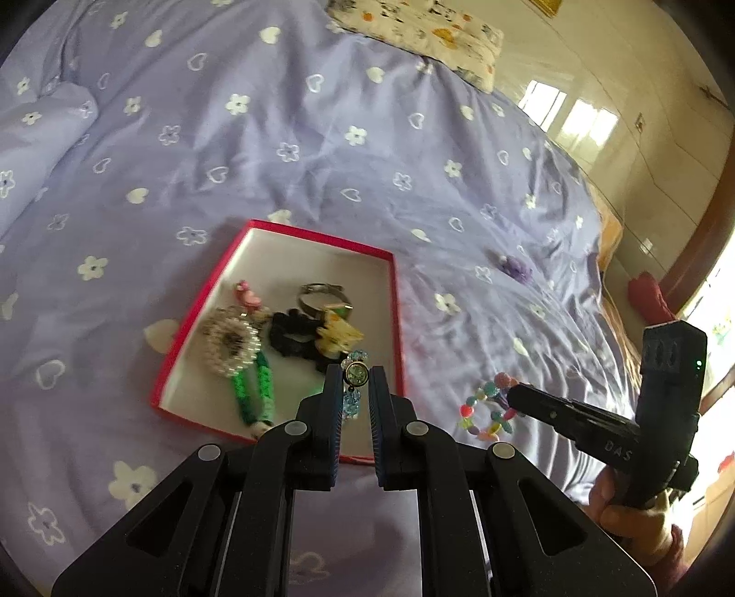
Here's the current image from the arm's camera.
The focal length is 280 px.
Report the depth value at point 374,515. I need it in mm. Leave out the unit. Answer: 159
Please compute the straight-line distance between point 218,262 and point 302,222. I need it in mm. Leave out the unit. Answer: 161
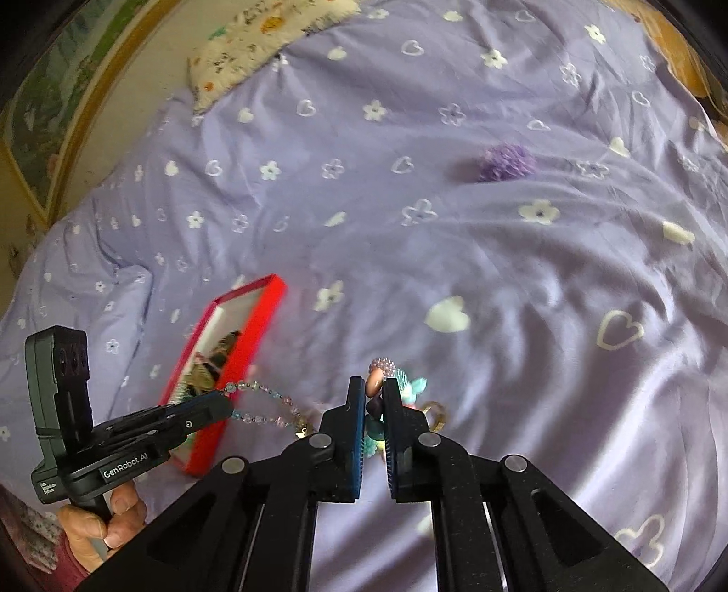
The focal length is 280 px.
Report the depth value at point 468,167. I need it in mm. Leave out the unit. Answer: 351
Please compute the straight-line distance between point 468,167 and point 137,284. I need it in mm. Leave out the unit. Answer: 943
